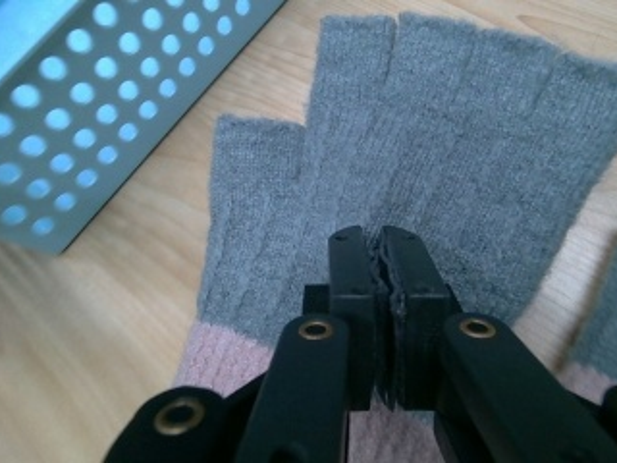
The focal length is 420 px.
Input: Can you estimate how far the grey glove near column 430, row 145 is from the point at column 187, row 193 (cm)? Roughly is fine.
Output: Roughly 13 cm in a straight line.
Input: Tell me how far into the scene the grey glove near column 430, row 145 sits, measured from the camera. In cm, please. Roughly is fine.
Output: The depth is 15 cm.
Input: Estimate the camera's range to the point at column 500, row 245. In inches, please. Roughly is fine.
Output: About 5 in.
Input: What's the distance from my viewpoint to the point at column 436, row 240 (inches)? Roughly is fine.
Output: The depth is 6 in.
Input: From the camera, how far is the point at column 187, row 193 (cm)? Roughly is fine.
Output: Approximately 22 cm.
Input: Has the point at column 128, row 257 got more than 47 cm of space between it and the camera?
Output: no
